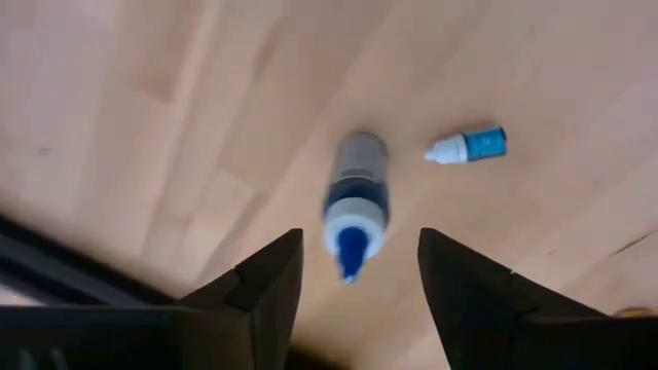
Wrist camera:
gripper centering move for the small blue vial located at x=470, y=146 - 0.075 m to the right / 0.010 m up.
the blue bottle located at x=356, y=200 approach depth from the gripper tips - 0.040 m.
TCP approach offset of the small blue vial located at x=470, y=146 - 0.104 m.
